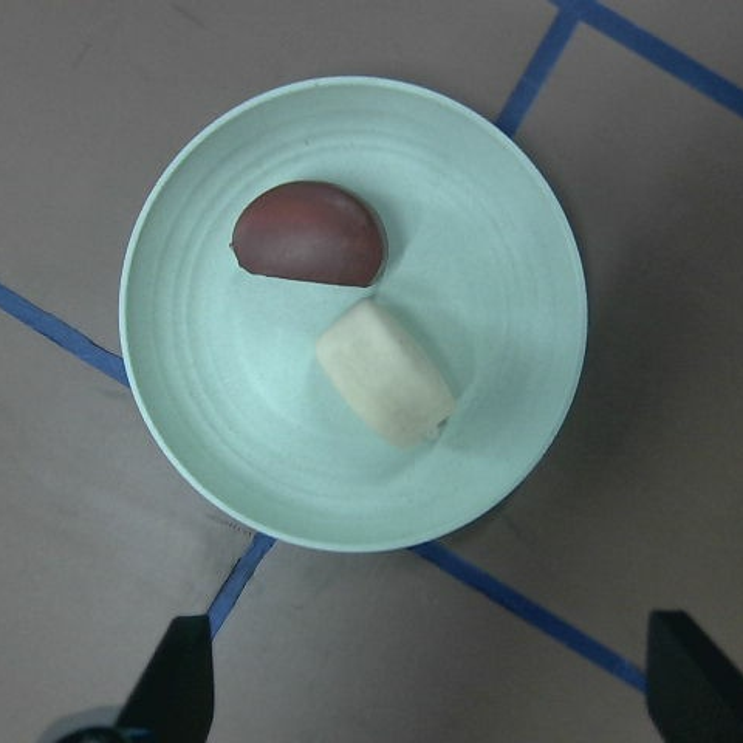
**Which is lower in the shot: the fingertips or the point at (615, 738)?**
the point at (615, 738)

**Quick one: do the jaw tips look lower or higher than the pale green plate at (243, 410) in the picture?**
lower

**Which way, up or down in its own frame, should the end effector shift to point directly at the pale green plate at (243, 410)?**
up

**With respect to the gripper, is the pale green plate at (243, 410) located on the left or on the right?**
left

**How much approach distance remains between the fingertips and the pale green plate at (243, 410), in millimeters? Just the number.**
176

